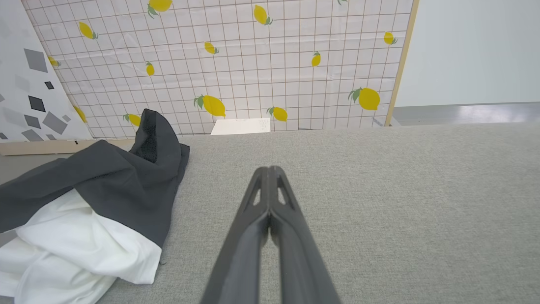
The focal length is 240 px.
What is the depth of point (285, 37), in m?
0.763
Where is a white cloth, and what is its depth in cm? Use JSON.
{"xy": [73, 250], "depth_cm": 18.8}
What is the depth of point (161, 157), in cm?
31.6
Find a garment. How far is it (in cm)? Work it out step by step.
Position in the image: (84, 208)
Opposite edges: (59, 159), (120, 277)
Apparent size = √((120 - 59)² + (277 - 159)²) = 133 px
Actual size ≈ 11.5 cm
Depth = focal length × actual size / apparent size = 240 × 11.5 / 133 = 20.8 cm
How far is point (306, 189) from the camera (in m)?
0.303
